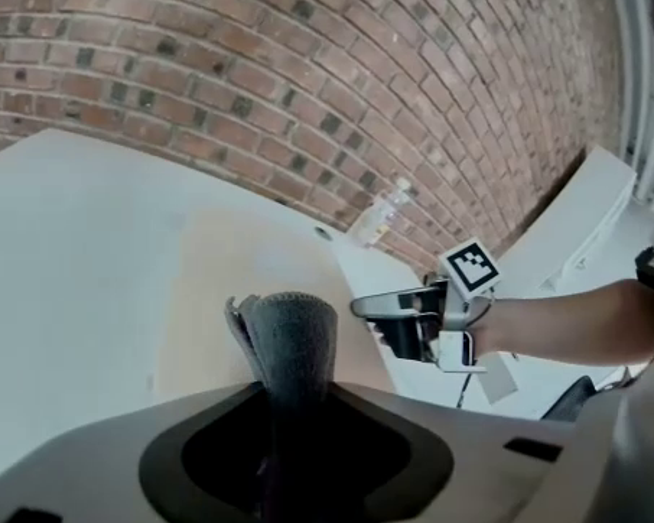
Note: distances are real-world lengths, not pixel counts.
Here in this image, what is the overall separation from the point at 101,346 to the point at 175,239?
0.590ft

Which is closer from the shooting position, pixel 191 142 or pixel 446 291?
pixel 446 291

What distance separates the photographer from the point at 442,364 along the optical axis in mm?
236

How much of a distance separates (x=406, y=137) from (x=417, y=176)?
138mm

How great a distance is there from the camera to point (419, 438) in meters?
0.051

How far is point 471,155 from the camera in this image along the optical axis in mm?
645

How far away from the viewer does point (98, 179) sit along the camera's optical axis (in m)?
0.234

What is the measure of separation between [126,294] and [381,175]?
63.9 cm

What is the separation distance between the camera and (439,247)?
93.3 cm

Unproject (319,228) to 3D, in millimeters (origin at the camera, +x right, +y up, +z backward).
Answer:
(-19, 89, -593)

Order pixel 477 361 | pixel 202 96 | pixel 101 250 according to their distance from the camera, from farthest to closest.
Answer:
pixel 202 96 > pixel 477 361 > pixel 101 250

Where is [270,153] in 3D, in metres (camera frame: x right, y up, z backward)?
(-0.126, 0.257, -0.479)

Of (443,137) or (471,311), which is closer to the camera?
(471,311)

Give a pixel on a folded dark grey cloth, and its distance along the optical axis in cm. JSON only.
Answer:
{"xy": [290, 337], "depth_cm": 8.4}

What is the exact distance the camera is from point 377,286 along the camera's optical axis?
55.0cm

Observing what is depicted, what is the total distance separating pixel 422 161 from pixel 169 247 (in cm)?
67.8

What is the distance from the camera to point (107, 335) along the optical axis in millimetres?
130

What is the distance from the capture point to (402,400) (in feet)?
0.237
